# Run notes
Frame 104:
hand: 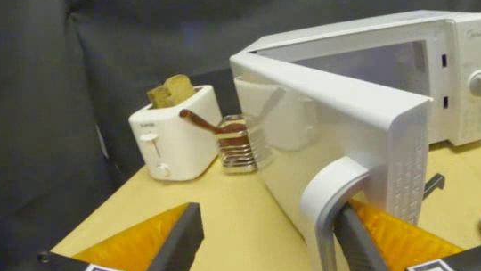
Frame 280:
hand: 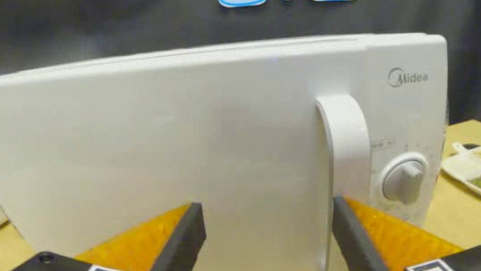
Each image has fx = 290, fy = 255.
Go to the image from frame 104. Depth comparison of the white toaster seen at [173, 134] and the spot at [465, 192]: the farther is the white toaster seen at [173, 134].
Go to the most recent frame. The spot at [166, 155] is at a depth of 0.180 m.
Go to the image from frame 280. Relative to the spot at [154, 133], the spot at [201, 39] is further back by 0.425 m.
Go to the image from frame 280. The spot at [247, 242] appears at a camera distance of 0.210 m.
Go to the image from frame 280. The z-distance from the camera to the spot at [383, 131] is 0.181 m.
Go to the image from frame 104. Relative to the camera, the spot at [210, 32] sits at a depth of 0.821 m.
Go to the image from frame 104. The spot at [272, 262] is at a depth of 0.343 m.
